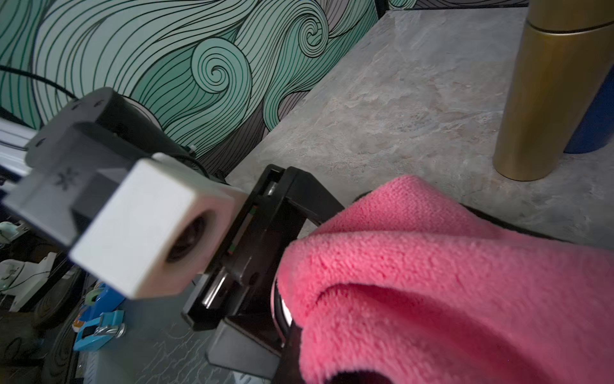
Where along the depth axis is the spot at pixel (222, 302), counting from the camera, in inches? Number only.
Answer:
5.2
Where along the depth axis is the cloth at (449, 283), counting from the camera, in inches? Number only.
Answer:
2.3
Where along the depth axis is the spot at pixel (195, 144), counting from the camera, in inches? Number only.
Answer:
24.5
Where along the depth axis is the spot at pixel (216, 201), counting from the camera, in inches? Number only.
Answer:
2.8
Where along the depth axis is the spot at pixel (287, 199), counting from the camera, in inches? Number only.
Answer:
5.2
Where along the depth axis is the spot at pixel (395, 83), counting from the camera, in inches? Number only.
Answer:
20.4
